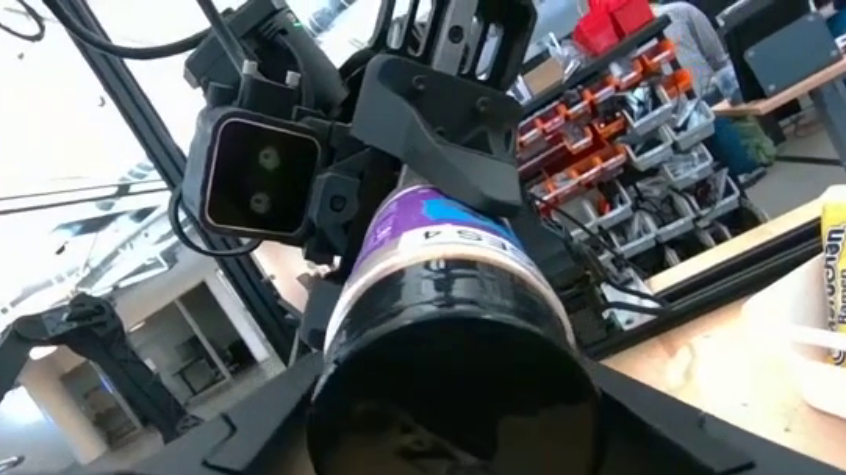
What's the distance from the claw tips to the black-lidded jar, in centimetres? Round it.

3 centimetres

